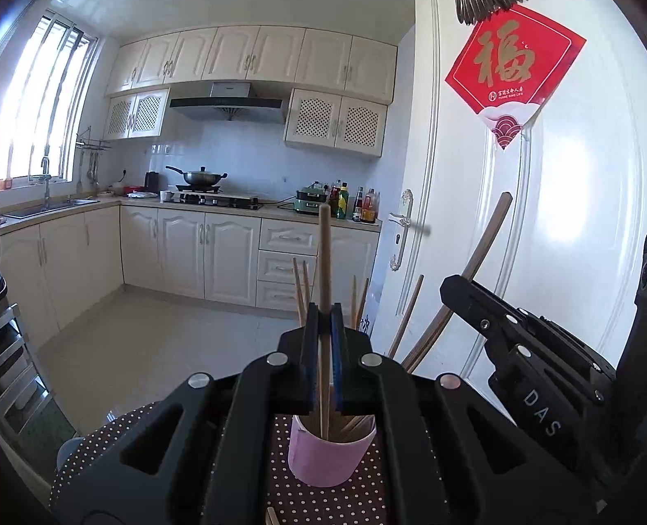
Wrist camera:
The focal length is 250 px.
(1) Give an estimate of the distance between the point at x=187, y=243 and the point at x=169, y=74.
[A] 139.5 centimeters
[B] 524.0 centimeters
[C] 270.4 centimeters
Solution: A
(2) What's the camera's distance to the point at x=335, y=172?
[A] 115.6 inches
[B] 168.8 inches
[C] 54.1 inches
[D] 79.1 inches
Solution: D
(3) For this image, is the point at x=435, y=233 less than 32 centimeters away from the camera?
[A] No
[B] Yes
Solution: A
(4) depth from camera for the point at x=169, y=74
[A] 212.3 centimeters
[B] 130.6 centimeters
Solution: B
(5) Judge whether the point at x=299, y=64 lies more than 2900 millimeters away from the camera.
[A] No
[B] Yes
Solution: A
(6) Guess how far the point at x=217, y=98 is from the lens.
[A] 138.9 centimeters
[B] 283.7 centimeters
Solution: A
